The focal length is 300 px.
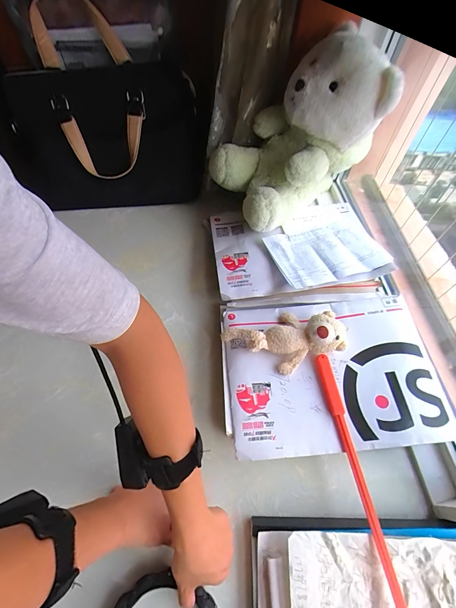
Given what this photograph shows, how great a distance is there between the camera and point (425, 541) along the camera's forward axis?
1.189 ft

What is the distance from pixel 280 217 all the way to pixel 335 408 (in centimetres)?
37.8

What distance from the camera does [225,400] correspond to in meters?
0.46

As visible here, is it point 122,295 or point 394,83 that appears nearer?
point 122,295

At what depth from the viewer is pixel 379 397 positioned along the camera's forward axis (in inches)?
17.72

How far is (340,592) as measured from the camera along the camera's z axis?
348 mm

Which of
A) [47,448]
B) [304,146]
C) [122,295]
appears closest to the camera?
[122,295]

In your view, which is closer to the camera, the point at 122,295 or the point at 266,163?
the point at 122,295

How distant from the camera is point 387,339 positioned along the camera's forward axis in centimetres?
48.9

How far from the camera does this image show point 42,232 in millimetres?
196

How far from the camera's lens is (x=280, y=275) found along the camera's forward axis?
549 mm

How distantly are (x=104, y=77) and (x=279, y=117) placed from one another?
0.38m

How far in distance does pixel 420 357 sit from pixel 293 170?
1.250 feet

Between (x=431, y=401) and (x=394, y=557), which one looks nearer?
(x=394, y=557)

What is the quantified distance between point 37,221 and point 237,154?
491mm

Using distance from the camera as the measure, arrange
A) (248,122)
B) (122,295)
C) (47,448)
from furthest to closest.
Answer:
(248,122), (47,448), (122,295)

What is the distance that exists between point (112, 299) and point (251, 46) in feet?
1.88

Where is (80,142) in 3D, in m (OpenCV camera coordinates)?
(-0.325, -0.356, 0.654)

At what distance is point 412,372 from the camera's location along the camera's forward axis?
1.506 ft

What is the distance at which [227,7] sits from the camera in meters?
0.47

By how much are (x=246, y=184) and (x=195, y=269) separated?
21.1cm

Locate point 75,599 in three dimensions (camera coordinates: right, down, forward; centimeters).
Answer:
(-18.8, 36.5, 36.5)

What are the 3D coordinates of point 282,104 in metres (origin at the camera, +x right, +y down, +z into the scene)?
(0.101, -0.368, 0.545)
